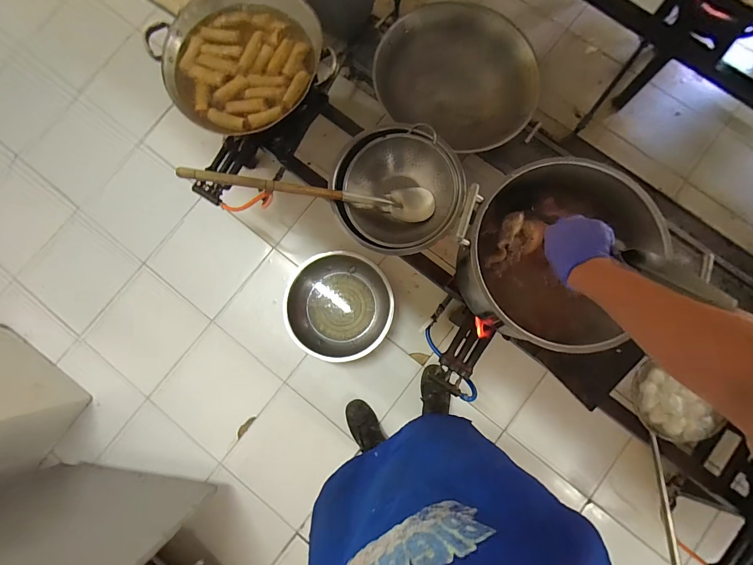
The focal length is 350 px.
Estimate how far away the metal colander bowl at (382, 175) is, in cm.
109.2
